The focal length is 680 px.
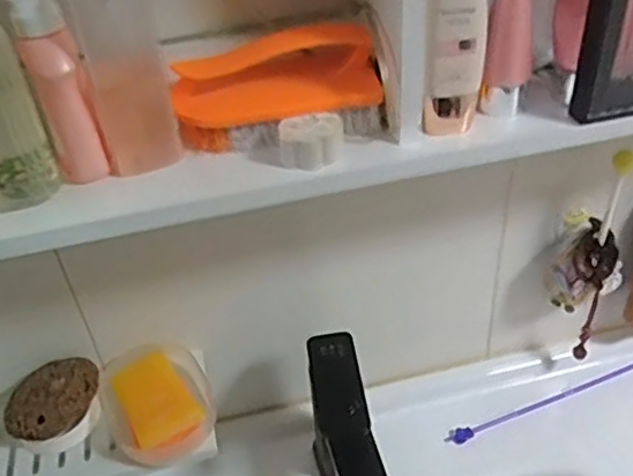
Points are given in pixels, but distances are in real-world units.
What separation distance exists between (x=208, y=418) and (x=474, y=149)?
31.4cm

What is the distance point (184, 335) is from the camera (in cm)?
63.4

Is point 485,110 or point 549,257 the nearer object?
point 485,110

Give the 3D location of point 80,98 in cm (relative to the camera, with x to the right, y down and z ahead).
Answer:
(-14.4, -8.5, 41.2)

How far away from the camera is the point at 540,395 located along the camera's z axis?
751 millimetres

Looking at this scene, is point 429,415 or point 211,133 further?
point 429,415

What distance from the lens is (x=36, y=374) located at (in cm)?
59.6

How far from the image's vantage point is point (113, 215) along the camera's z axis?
0.431 meters

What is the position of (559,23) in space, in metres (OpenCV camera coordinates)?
(0.167, -0.147, 0.465)

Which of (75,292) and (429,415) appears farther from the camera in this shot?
(429,415)

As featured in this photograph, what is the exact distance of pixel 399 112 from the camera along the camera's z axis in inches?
17.23

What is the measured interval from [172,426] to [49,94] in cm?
29.5

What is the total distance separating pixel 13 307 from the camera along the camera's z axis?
571 mm

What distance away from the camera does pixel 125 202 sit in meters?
0.437

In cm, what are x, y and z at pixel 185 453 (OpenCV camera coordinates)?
(-10.9, 18.0, 56.4)

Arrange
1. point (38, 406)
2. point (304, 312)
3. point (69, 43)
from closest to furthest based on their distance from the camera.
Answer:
point (69, 43)
point (38, 406)
point (304, 312)

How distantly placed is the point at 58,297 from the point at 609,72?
0.465m

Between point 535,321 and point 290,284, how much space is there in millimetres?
279

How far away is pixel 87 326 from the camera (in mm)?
609

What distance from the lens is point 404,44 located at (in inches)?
16.15

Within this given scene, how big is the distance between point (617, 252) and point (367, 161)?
331mm

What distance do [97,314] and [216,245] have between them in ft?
0.400

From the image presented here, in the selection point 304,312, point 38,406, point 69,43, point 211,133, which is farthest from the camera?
point 304,312
